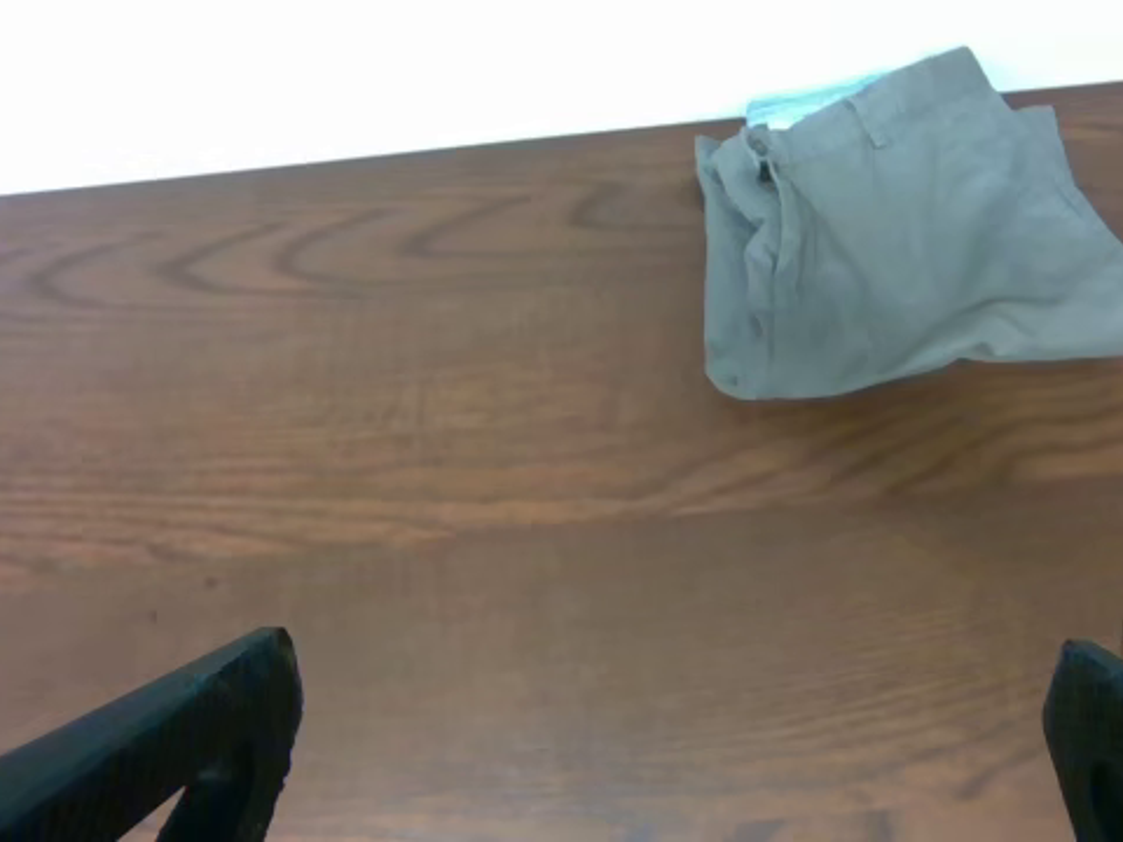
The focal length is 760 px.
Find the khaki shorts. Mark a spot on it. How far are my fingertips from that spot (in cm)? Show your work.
Where the fingertips would meet: pixel (672, 696), depth ≈ 9.5 cm
Khaki shorts: pixel (918, 253), depth ≈ 53.8 cm
Forward = object depth - fingertip depth = 53.8 - 9.5 = 44.3 cm
Right of the fingertips ≈ 17.4 cm
Down from the fingertips ≈ -15.1 cm
Total distance = √(forward² + right² + down²) = √(44.3² + 17.4² + (-15.1)²) = 49.9 cm
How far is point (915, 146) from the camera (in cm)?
56.5
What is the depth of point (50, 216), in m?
0.640
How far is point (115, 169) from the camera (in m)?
0.643
